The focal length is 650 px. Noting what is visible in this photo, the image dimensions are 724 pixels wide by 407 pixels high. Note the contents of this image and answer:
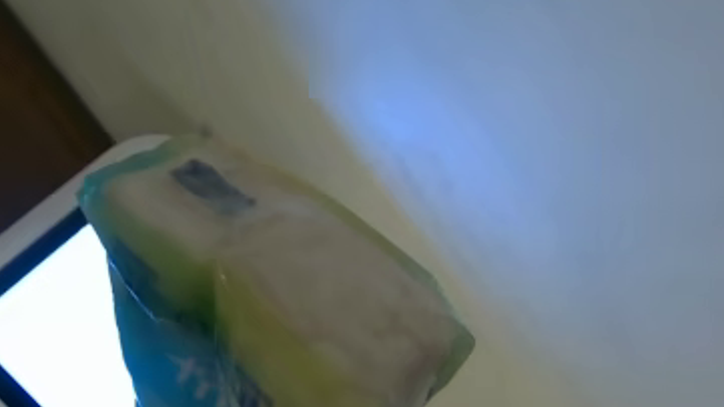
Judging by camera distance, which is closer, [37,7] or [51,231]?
[51,231]

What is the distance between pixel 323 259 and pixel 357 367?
14mm

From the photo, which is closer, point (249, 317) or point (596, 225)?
point (249, 317)

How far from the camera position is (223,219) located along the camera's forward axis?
8.0cm

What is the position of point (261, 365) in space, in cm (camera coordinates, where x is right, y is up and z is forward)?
(-1.1, -1.8, 7.3)

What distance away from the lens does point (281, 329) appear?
7.3 cm

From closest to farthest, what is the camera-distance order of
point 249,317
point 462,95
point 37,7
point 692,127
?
1. point 249,317
2. point 692,127
3. point 462,95
4. point 37,7

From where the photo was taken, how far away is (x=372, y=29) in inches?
7.99

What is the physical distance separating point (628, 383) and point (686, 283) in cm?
4.7

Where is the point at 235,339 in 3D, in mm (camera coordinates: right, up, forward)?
(-15, -16, 75)

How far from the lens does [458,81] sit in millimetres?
199

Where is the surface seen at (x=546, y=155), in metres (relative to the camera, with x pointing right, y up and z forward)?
(0.054, 0.014, 0.198)

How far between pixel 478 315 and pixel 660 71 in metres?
0.11

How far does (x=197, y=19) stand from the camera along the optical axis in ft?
0.77

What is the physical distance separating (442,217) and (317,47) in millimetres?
72

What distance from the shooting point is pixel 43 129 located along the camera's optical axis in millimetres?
274

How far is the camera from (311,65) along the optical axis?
8.70 inches

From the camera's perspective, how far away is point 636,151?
18.5cm

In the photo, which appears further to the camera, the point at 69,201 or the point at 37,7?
the point at 37,7

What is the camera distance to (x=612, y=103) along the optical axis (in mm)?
181

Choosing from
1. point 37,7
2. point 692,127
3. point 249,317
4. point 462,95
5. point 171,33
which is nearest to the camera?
point 249,317

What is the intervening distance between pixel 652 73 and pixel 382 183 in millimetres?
94

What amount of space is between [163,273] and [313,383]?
0.077ft
